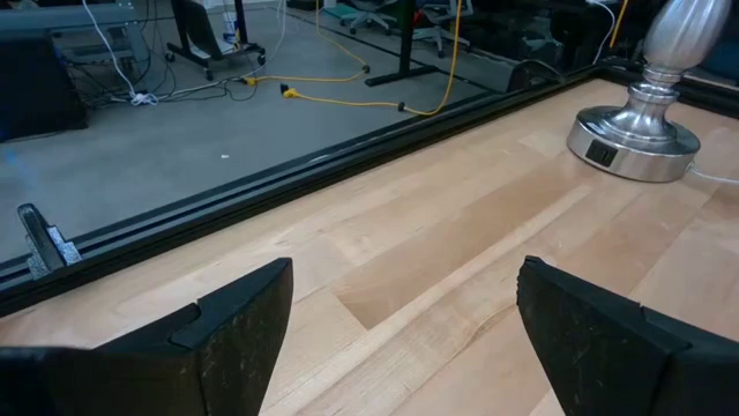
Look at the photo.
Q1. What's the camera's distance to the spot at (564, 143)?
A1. 46.0 cm

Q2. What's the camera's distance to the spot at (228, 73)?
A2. 275.9 cm

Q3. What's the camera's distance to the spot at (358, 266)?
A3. 28.8 cm

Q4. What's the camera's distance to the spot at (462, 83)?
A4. 288.9 cm

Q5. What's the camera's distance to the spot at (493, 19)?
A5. 336.4 cm

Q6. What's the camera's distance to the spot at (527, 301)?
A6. 9.9 cm

